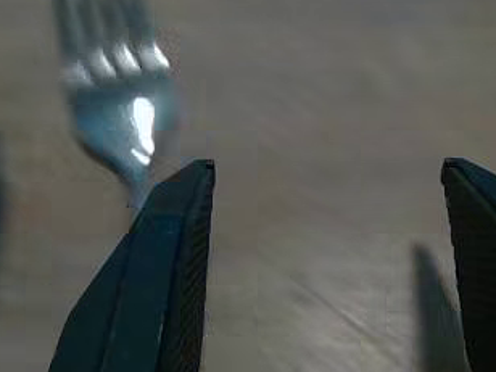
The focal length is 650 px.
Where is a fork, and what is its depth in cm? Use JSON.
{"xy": [110, 74], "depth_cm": 14.4}
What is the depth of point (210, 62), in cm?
14.6
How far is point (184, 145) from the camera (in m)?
0.134
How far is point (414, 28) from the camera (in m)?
0.151
